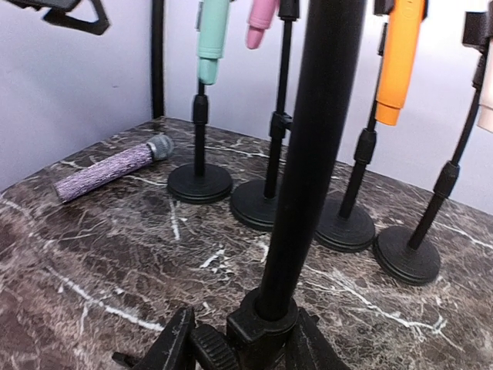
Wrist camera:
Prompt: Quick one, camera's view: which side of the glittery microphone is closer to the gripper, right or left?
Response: right

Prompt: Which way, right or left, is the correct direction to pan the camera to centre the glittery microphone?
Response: left

